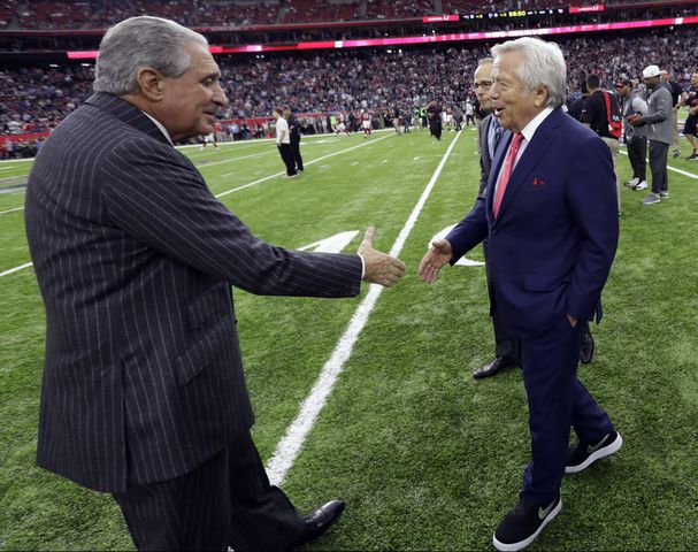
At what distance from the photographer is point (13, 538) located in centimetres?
271

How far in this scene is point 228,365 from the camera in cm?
166

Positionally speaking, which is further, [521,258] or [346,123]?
[346,123]

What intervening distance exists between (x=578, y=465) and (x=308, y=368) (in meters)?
2.15

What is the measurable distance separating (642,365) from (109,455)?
366cm

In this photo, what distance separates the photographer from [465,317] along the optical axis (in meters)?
4.94

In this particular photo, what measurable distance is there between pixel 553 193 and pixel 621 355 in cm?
249

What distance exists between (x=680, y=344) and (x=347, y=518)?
3.02 m

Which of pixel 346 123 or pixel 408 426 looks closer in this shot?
pixel 408 426

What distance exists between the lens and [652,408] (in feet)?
10.6

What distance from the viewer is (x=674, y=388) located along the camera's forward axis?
11.2ft

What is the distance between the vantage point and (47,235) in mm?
1416

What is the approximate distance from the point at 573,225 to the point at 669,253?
4898 mm

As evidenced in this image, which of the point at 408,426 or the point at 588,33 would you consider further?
the point at 588,33

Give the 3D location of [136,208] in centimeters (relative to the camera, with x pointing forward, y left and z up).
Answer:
(134, 56, 18)

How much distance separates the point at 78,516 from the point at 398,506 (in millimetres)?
1775

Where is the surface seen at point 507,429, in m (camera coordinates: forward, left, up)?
(3.20, -1.01, -0.97)

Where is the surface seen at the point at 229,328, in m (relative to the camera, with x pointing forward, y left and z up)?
(1.67, 0.39, -0.17)

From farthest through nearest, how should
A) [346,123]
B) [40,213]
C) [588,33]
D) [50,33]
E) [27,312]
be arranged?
1. [588,33]
2. [50,33]
3. [346,123]
4. [27,312]
5. [40,213]

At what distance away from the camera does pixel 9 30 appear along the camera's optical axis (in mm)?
46750

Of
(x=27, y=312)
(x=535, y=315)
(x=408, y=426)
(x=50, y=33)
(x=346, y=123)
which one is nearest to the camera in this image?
(x=535, y=315)

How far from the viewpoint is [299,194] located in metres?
12.5

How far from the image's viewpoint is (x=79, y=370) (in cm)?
145
